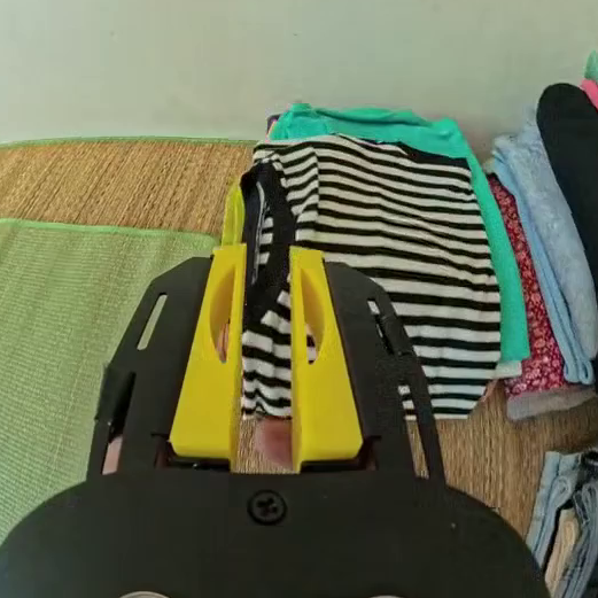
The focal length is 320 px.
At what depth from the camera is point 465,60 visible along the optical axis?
0.371m

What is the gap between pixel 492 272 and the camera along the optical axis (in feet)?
0.975

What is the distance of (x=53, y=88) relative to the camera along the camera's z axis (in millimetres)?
440

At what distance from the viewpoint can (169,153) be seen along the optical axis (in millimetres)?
533

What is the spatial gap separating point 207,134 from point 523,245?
565mm

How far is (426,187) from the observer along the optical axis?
13.31 inches

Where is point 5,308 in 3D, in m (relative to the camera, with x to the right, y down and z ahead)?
(-0.455, 0.029, 0.372)

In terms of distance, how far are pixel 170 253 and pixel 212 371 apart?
1.330 ft

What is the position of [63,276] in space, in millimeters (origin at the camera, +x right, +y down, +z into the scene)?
(-357, -26, 406)

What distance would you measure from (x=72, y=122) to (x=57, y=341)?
0.494m

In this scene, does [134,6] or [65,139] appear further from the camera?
[65,139]

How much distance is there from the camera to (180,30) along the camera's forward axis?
0.368m

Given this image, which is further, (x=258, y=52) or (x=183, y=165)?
(x=183, y=165)

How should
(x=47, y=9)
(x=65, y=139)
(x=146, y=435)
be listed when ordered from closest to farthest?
(x=146, y=435), (x=47, y=9), (x=65, y=139)

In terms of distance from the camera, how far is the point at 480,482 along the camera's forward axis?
1.071 feet

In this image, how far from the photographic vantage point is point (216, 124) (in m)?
0.530

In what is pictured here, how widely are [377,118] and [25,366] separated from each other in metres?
0.584

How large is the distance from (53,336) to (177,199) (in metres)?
0.289

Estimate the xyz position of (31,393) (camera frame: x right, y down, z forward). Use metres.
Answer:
(-0.348, 0.137, 0.326)

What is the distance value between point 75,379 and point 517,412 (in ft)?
1.752

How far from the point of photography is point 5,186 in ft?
1.572

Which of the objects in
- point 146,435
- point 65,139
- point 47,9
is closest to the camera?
point 146,435

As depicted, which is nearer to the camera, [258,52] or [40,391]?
[40,391]
